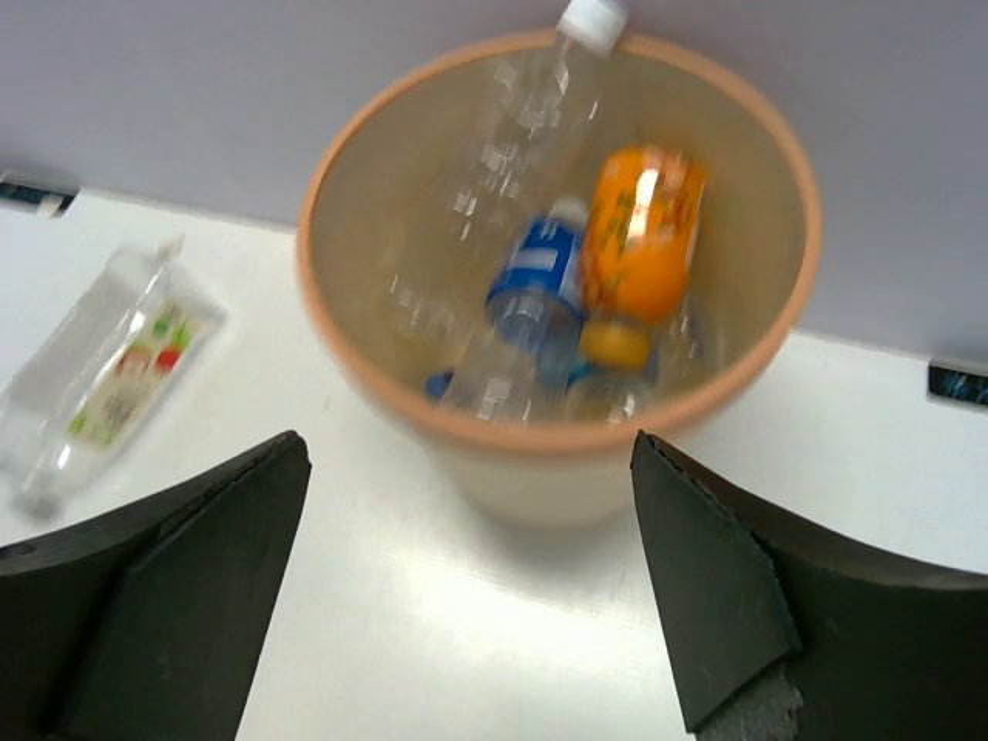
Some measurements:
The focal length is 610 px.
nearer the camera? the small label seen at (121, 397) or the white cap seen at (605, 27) Should be the white cap.
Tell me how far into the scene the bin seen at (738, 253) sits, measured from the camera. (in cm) Somewhere near 32.5 centimetres.
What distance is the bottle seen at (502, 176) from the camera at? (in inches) Depth: 13.8 inches.
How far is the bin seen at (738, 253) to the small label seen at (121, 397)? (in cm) ~48.4 centimetres
